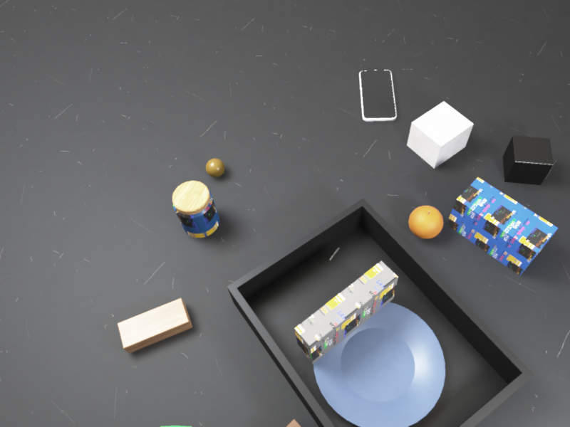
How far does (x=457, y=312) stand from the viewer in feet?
2.75

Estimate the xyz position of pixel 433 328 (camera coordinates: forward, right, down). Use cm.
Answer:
(87.9, 25.8, 20.0)

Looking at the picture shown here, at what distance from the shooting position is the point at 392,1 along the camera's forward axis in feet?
4.45

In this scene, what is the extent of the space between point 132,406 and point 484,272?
0.66 metres

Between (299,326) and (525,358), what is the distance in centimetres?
38.8

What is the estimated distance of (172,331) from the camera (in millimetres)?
891

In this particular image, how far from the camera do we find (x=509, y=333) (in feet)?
2.85

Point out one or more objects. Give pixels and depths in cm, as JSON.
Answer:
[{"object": "box", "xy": [500, 225], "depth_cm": 87.8}, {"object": "block", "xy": [154, 325], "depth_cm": 88.7}, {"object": "jar", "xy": [195, 209], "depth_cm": 92.7}]

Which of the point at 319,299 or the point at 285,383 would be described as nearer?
the point at 285,383

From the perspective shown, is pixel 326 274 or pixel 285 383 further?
pixel 326 274

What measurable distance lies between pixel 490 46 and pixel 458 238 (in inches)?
21.95

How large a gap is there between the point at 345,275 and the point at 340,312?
0.16 m

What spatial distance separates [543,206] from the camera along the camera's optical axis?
996 mm

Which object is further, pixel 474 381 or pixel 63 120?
pixel 63 120

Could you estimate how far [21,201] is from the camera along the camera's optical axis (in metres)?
1.09

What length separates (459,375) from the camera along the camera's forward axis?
0.83m

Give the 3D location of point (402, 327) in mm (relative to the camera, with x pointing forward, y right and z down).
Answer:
(874, 202, 196)

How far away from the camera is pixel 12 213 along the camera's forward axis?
42.29 inches
